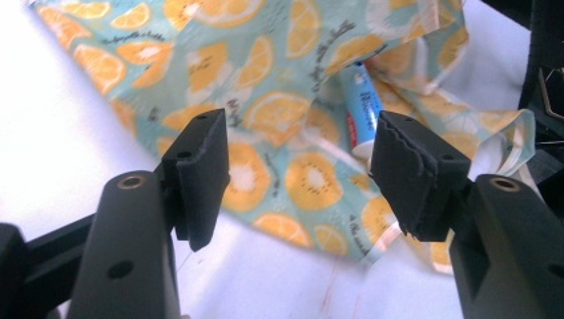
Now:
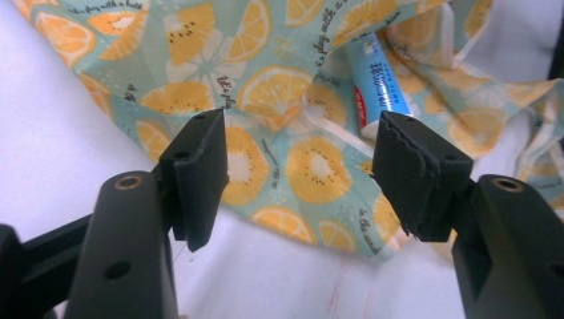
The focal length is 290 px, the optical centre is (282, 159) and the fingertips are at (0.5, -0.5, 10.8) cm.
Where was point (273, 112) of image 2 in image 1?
[275, 130]
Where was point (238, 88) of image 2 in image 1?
[245, 109]
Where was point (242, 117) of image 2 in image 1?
[248, 134]
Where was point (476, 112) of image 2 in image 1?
[454, 135]
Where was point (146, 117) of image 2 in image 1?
[166, 135]
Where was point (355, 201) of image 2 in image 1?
[346, 208]
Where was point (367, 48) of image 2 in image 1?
[358, 79]
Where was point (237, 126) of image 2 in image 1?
[243, 142]
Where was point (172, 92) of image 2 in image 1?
[189, 113]
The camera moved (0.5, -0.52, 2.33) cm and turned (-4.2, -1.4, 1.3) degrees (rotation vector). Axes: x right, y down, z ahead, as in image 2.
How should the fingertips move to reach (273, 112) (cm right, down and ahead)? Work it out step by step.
Match in image 1: (275, 130)
Lens distortion: small
With the camera's turn undone = (275, 130) rotated by (4.2, 1.4, -1.3) degrees = (281, 108)
Disparity in x = 281 − 273 = 8 px, too small to triangulate
Depth by eye ≈ 18.7 cm
Right of the camera = (x − centre x) × depth / focal length = (273 − 282) × 18.7 / 290 = -0.6 cm
Down from the camera = (y − centre y) × depth / focal length = (112 − 159) × 18.7 / 290 = -3.0 cm
From the fingertips = (right, down, depth) − fingertips = (-0.6, -3.0, 18.7) − (0.5, -0.5, 10.8) = (-1.1, -2.5, 7.9) cm
Would closing now pinch that exact spot? no
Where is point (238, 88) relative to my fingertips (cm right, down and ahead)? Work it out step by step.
Match in image 1: (245, 109)
Lens distortion: small
With the camera's turn undone = (245, 109) rotated by (4.2, 1.4, -1.3) degrees = (250, 88)
Disparity in x = 250 − 238 = 12 px
Pixels from centre = 250 − 282 = -32 px
Depth = (focal length × move right − pixels from centre × move ahead) / disparity = (290 × 0.5 − (-32) × 2.33) / 12 = (145 − (-74.56)) / 12 = 219.56 / 12 = 18.3 cm
Right of the camera = (x − centre x) × depth / focal length = (238 − 282) × 18.3 / 290 = -2.8 cm
Down from the camera = (y − centre y) × depth / focal length = (88 − 159) × 18.3 / 290 = -4.5 cm
From the fingertips = (right, down, depth) − fingertips = (-2.8, -4.5, 18.3) − (0.5, -0.5, 10.8) = (-3.3, -4.0, 7.5) cm
Would closing now pinch that exact spot? no
